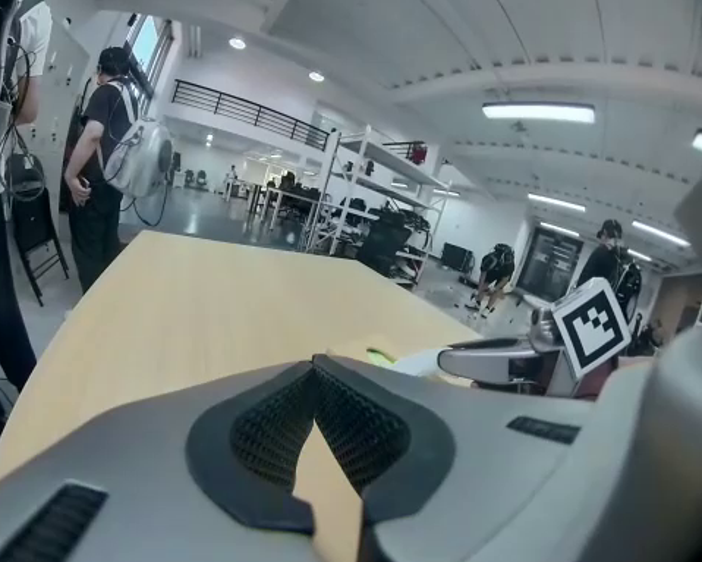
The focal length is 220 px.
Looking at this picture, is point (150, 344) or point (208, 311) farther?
point (208, 311)

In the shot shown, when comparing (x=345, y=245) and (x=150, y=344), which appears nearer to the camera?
(x=150, y=344)

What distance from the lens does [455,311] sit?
3368mm

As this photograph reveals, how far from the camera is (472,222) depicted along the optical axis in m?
5.500

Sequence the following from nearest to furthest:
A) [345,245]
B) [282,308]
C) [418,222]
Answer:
[282,308] < [345,245] < [418,222]

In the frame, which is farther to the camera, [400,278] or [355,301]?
[400,278]

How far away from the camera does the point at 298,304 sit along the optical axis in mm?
528

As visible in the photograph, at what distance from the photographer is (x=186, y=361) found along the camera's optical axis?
0.244 metres

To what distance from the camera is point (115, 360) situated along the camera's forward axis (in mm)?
177

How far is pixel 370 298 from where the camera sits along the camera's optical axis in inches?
28.96

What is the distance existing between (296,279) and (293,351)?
33.3cm

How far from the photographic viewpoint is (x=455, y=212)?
5.709 m

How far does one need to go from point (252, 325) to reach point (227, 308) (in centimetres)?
6.5

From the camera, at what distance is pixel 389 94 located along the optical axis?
2473 mm

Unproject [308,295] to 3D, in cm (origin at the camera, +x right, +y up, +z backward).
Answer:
(-11.5, -4.1, -59.7)

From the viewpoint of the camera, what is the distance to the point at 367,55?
5.846 ft

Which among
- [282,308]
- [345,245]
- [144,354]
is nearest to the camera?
[144,354]

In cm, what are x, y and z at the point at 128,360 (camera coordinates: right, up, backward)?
(-27.1, -11.2, -19.0)

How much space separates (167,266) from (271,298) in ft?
0.907

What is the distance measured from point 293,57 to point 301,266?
2591 mm

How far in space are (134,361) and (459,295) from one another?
4.822 metres

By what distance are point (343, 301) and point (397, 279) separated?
2.985 m

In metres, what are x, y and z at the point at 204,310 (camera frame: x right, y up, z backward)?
(-0.268, -0.061, -0.356)
